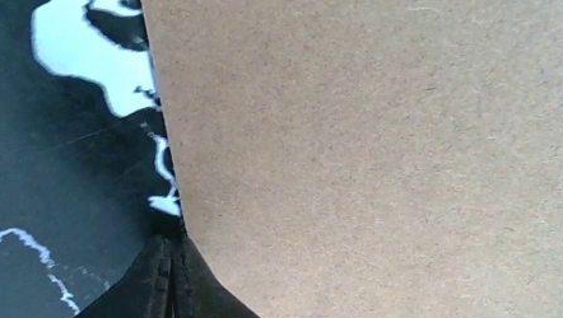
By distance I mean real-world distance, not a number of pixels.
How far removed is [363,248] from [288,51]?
0.242ft

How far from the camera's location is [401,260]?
0.17 metres

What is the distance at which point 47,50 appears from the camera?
0.10m

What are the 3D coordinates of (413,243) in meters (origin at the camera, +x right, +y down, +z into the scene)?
(0.038, 0.025, 0.171)

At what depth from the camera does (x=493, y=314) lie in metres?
0.21

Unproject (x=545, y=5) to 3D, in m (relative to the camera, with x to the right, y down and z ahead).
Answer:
(0.055, -0.032, 0.128)

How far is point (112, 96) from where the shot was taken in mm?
111

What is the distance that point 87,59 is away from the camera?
0.10 meters

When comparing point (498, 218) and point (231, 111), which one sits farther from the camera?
point (498, 218)

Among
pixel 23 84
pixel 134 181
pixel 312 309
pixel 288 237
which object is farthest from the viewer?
pixel 312 309

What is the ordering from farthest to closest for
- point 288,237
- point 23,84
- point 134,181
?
point 288,237, point 134,181, point 23,84

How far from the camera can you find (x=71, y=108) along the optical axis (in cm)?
11.0

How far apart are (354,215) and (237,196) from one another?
0.04m

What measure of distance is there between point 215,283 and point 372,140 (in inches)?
2.22

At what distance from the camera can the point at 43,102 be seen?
4.21 inches

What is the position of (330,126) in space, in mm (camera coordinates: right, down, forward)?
(11, -7, 133)

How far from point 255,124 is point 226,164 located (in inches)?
0.52

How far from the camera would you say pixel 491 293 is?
0.20 metres

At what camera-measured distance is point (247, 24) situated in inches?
4.32

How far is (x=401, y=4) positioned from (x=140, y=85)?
0.06 meters

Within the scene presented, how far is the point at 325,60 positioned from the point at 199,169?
38mm

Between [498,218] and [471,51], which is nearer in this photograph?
[471,51]

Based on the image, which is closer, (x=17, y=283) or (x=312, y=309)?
(x=17, y=283)
